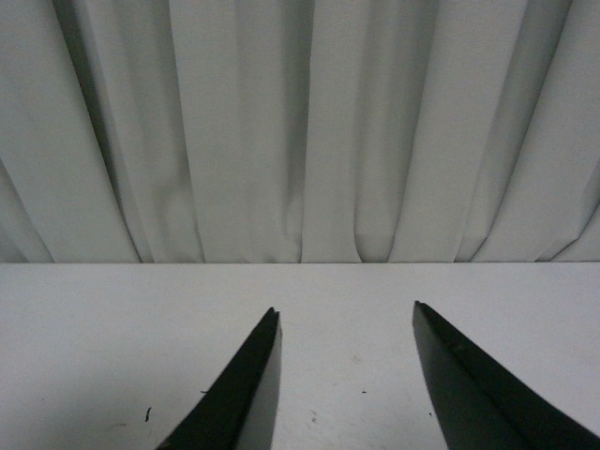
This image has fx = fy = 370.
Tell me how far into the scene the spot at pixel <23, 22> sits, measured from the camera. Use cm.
34.4 cm

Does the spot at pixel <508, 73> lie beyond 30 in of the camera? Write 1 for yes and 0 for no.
0

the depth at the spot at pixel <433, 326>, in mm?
85 mm

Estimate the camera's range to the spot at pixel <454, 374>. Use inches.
2.7 in

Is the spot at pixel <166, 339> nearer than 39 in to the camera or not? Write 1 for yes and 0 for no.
1

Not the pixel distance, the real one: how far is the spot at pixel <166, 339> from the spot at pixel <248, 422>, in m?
0.380 m

